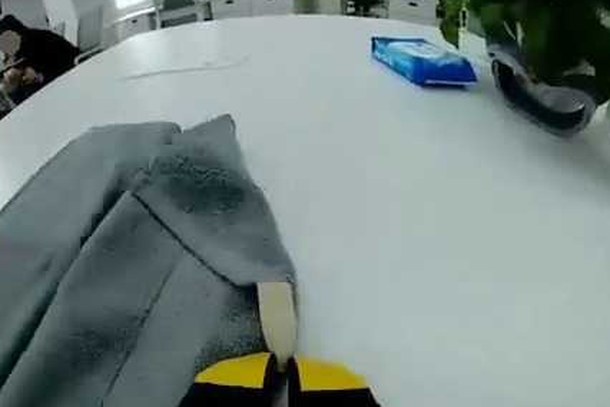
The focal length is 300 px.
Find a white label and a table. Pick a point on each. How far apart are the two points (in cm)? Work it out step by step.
White label: at (277, 314), depth ≈ 12.3 cm
Table: at (493, 262), depth ≈ 15.4 cm
Difference across the image ≈ 13.9 cm
Depth difference = 15.4 − 12.3 = 3.1 cm
Straight-line distance = √(difference across the image² + depth difference²) = √(13.9² + 3.1²) = 14.2 cm
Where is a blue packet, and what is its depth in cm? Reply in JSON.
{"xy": [421, 62], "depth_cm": 34.0}
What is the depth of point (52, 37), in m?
1.38
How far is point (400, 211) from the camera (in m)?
0.19
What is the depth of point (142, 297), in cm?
14.2
